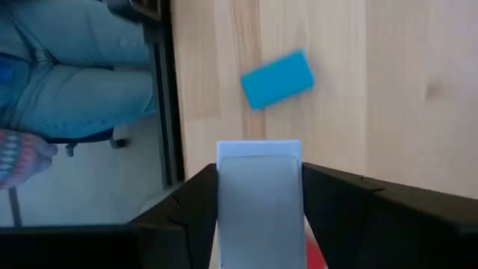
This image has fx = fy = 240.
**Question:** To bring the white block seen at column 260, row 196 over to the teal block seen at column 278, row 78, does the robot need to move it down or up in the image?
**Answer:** Up

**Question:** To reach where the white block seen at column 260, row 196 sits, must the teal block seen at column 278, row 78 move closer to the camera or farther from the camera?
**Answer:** Closer

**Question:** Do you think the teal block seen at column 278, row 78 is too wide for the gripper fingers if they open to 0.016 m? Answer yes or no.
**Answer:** Yes

